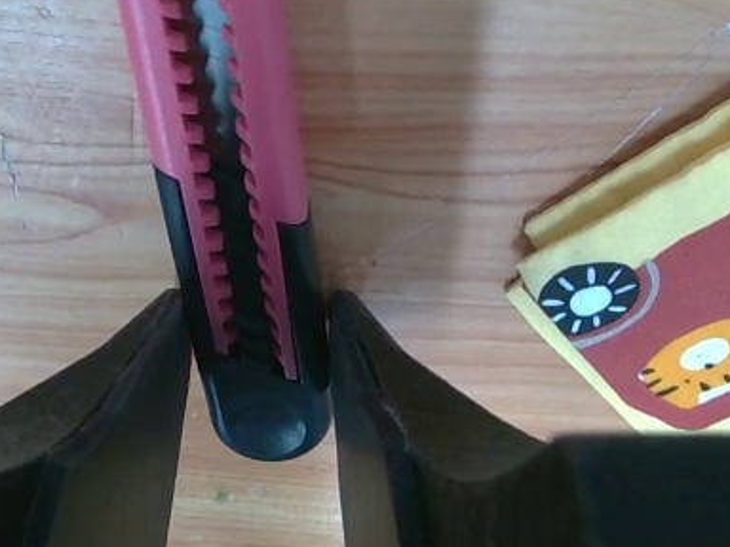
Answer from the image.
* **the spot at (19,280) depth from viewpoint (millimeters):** 144
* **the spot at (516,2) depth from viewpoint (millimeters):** 115
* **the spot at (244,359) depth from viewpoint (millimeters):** 137
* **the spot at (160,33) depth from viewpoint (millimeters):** 101
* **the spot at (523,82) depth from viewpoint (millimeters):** 123
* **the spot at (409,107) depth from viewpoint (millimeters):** 125
